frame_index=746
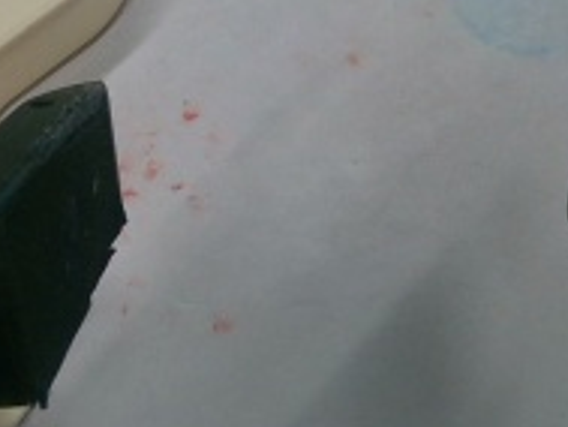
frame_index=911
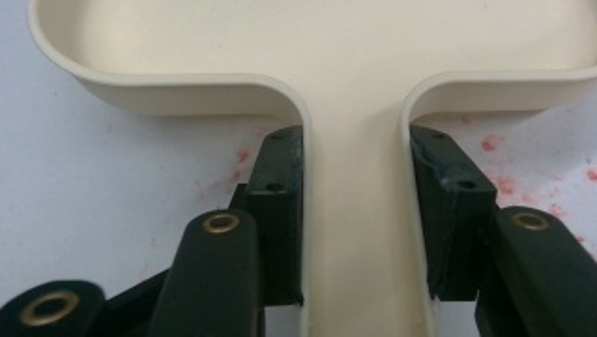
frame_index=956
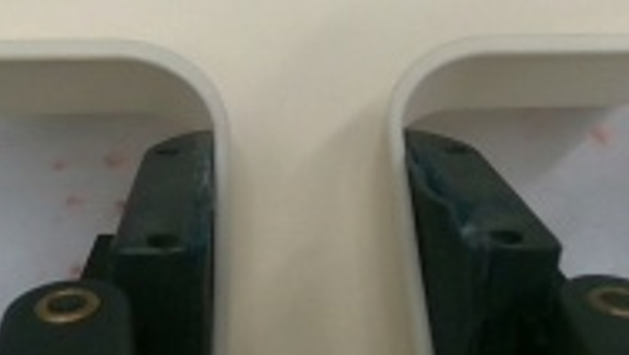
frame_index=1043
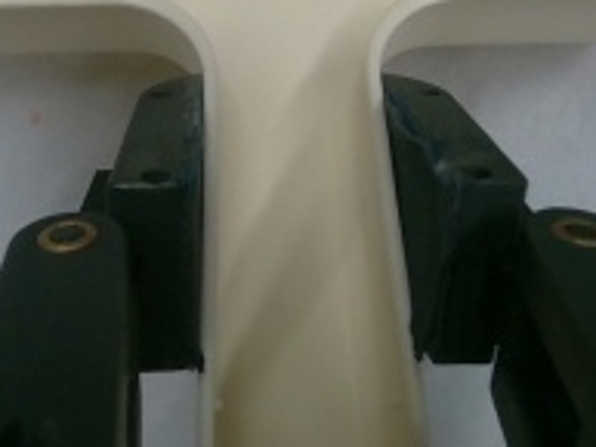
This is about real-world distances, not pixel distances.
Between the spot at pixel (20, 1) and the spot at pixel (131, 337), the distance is 0.051 m.
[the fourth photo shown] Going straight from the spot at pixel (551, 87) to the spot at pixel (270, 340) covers 0.084 m.
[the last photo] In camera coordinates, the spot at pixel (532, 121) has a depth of 0.140 m.
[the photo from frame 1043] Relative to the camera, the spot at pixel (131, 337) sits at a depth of 0.063 m.
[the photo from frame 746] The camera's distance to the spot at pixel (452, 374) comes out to 0.132 m.
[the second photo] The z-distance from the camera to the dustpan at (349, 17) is 0.126 m.
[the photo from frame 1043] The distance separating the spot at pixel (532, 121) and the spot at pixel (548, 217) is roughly 0.070 m.
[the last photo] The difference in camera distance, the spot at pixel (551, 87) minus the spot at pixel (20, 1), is 0.055 m.
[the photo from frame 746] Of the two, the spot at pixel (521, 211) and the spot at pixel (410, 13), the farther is the spot at pixel (410, 13).
